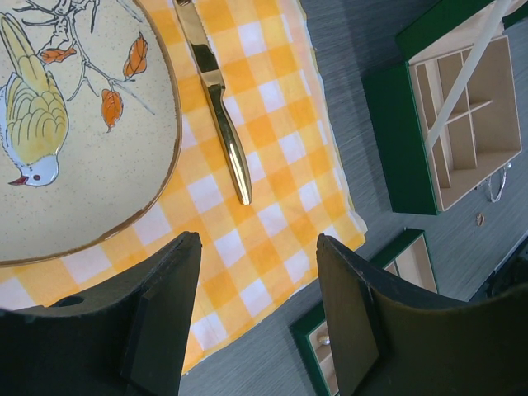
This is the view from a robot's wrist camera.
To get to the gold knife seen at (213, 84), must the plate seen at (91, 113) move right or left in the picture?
Right.
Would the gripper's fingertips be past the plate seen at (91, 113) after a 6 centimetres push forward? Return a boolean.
False
